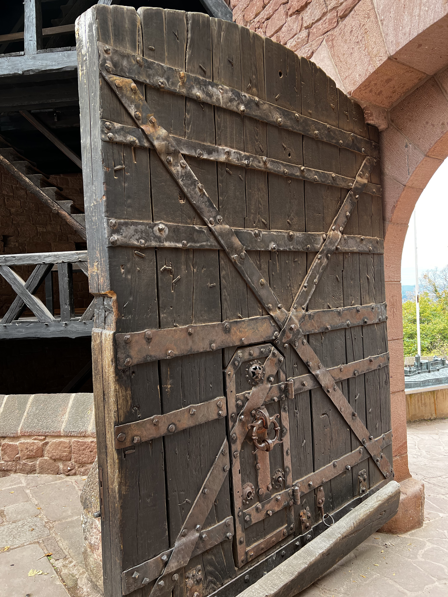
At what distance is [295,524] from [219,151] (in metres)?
1.98

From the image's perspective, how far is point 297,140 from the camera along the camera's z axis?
2277 millimetres

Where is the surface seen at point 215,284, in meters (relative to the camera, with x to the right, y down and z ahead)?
(-0.04, -0.07, 1.87)

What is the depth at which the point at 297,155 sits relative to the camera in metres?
2.28

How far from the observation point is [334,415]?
254cm

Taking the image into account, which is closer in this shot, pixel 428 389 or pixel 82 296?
pixel 428 389

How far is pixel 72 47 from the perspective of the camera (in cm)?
445

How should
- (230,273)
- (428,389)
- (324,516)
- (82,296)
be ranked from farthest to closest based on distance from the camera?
(82,296) > (428,389) > (324,516) > (230,273)

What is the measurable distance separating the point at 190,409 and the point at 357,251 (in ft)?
5.25

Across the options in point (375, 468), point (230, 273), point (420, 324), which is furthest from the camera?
point (420, 324)

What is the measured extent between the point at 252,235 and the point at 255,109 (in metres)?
0.62

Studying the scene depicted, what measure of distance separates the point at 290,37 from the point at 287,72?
1.01 metres

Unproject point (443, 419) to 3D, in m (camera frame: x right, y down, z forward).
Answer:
(3.31, 1.82, 6.18)

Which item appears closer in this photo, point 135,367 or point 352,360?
point 135,367

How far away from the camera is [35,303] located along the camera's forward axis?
511 centimetres

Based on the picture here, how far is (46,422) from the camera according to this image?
3.66 m

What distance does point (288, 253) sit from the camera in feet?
7.33

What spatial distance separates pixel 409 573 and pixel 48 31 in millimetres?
6725

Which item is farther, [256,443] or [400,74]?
[400,74]

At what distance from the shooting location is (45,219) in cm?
870

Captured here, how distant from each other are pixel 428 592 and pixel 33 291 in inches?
193

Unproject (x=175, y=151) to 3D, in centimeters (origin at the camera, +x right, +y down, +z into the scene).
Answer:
(-20, -61, 171)

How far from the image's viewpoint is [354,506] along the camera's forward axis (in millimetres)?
2631
